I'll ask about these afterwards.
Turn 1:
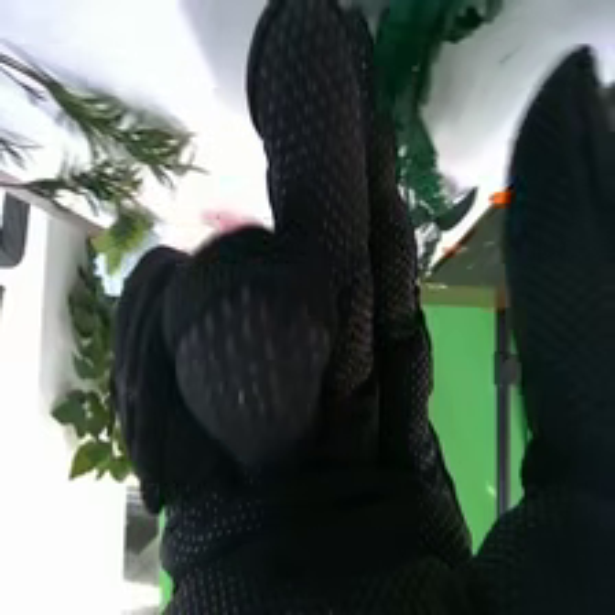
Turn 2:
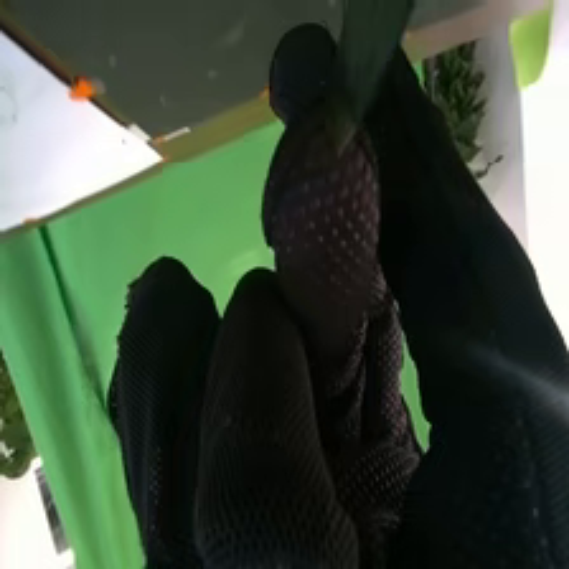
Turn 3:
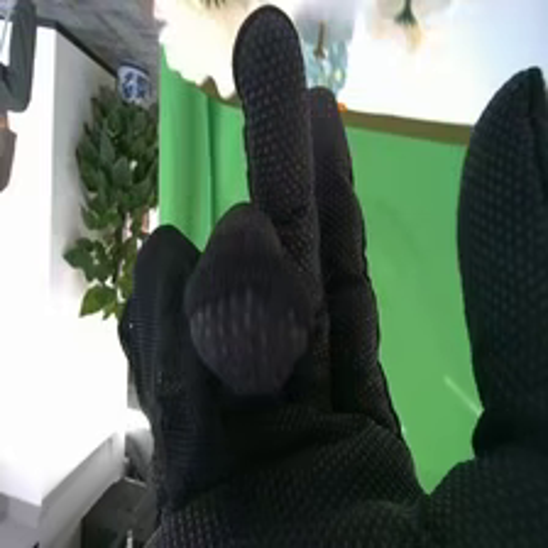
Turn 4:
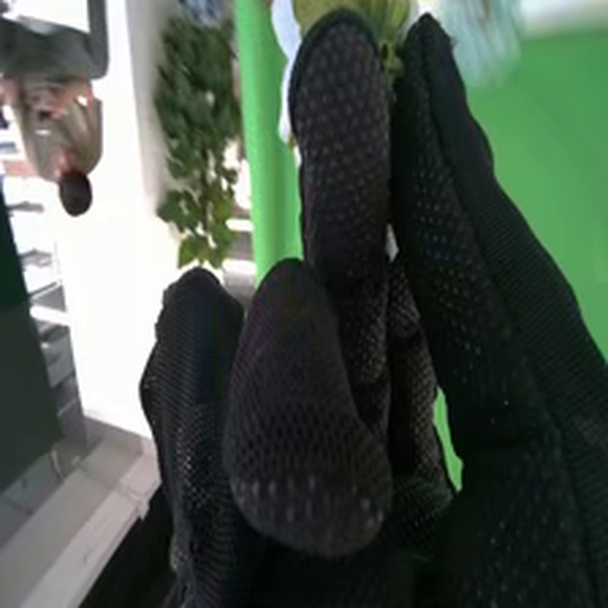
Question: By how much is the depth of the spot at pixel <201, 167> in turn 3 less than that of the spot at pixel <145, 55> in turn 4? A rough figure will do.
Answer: 135 centimetres.

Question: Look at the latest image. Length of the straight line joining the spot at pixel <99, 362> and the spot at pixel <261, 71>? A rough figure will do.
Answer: 277 centimetres.

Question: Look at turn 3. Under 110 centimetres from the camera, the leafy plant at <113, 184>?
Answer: No.

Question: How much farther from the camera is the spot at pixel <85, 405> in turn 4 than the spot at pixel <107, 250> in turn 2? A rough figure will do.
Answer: 202 centimetres.

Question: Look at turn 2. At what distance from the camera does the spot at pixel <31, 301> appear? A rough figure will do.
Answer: 113 centimetres.

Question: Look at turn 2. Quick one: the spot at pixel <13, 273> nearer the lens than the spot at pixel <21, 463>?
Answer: Yes.

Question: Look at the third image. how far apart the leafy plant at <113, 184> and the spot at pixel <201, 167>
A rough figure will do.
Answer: 185 centimetres.

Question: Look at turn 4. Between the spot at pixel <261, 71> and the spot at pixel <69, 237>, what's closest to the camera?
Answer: The spot at pixel <261, 71>.

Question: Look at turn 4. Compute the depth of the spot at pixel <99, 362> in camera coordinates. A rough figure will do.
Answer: 306 centimetres.

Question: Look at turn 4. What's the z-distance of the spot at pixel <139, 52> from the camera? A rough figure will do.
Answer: 259 centimetres.

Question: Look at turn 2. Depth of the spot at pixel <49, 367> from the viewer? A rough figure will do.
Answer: 116 centimetres.

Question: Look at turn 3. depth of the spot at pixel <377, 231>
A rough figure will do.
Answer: 111 centimetres.

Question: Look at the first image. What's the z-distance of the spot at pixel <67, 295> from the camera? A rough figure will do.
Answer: 264 centimetres.

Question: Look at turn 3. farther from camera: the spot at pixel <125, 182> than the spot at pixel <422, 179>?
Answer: Yes.

